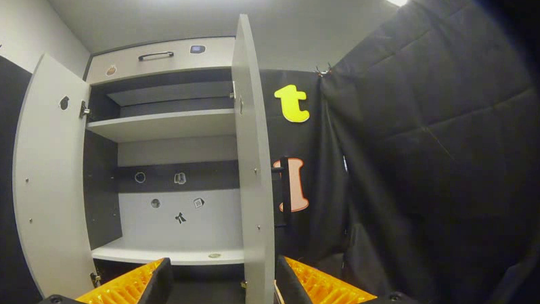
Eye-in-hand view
**How far from the camera would you say the spot at pixel <81, 288> is?**
approx. 21.2 centimeters

**How far from the camera would you say the spot at pixel <217, 198> is?**
approx. 51.1 centimeters

**Say which is nearer to the lens: the spot at pixel <361, 246> or the spot at pixel <302, 166>.**
the spot at pixel <361, 246>

**Which is nearer to us in this shot, the spot at pixel <341, 294> or the spot at pixel <218, 112>?**
the spot at pixel <341, 294>

**Looking at this photo, what's the depth of the spot at pixel <116, 247>?**
approx. 35.8 centimeters

**Kindly provide the distance between the spot at pixel <341, 294> and the spot at pixel <218, 112>.**
approx. 37.7 centimeters

